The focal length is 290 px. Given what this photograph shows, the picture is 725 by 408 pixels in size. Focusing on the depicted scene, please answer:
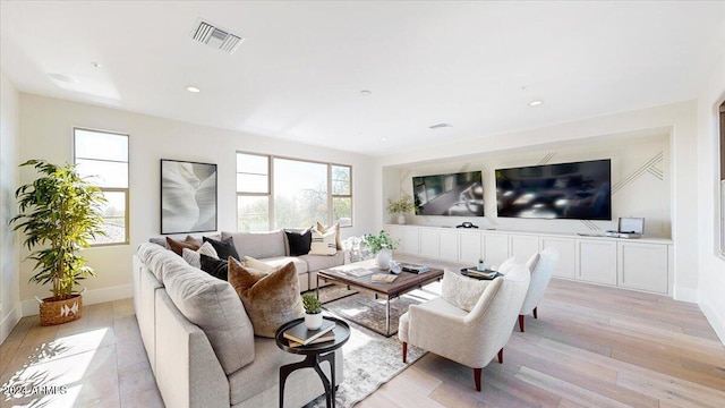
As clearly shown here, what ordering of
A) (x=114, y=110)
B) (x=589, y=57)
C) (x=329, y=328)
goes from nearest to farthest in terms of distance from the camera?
(x=329, y=328), (x=589, y=57), (x=114, y=110)

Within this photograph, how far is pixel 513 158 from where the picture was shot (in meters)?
5.75

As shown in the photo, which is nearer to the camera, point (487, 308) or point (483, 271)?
point (487, 308)

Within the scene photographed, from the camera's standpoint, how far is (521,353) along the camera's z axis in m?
2.47

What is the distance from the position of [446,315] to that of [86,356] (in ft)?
9.96

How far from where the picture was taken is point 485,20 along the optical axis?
2.05 m

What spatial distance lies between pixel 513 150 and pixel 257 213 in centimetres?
483

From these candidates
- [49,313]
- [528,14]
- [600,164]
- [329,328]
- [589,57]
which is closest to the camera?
[329,328]

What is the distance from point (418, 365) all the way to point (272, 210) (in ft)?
13.1

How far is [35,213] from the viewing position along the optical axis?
118 inches

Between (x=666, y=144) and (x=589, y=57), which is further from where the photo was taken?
(x=666, y=144)

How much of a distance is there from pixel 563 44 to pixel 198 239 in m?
4.42

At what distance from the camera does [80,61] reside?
8.59 feet

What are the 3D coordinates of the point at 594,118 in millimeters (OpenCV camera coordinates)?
(3409, -1259, 4230)

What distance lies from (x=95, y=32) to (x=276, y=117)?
2.18m

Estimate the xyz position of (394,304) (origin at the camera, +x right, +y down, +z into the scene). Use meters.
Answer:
(0.41, 1.27, 3.64)

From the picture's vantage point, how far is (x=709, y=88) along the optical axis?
2971mm

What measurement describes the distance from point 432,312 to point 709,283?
3.36 metres

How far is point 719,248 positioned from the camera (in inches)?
112

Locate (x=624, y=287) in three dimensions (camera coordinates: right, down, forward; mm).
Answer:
(3813, 1211, 4180)

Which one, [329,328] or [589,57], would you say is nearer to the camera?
[329,328]

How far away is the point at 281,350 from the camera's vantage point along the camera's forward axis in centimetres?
169

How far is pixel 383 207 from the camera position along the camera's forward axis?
7.41 meters
